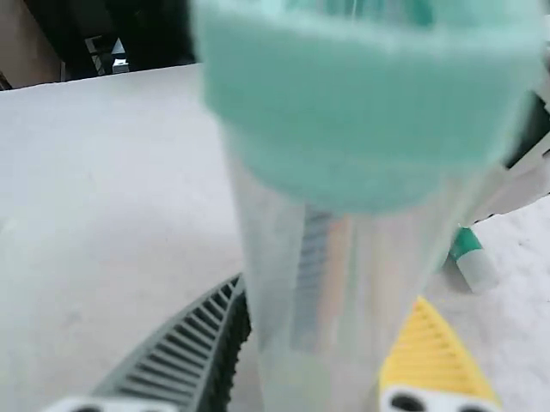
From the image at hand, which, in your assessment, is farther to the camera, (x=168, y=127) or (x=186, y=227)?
(x=168, y=127)

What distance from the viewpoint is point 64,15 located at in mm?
1306

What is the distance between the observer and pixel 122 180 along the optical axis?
32.3 centimetres

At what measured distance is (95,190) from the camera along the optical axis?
1.036 feet

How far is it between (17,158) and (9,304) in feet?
0.497

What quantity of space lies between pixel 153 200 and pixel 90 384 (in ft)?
0.454

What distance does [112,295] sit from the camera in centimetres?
25.3

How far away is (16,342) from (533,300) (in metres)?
0.318

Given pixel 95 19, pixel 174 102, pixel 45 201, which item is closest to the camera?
pixel 45 201

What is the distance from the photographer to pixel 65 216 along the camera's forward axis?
0.298 metres

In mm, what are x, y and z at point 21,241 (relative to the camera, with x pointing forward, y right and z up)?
(283, -184, -24)

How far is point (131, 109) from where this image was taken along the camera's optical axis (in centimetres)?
38.8

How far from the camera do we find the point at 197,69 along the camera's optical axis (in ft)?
1.427

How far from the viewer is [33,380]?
21.8 cm

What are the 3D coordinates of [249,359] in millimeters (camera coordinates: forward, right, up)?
(225, -14, -87)

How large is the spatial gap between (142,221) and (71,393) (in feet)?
0.400

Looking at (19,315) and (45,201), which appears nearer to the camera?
(19,315)
